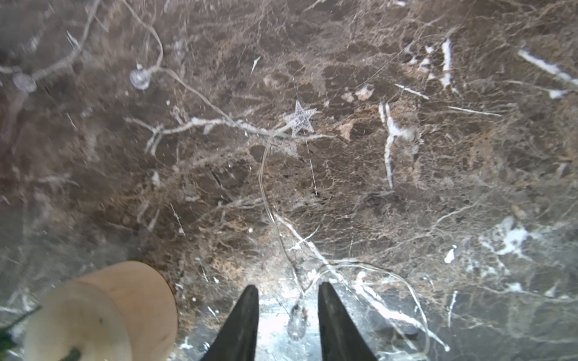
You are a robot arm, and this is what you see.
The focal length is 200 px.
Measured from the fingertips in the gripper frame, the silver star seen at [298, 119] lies 8 mm to the right, 50 mm up and 133 mm forward.
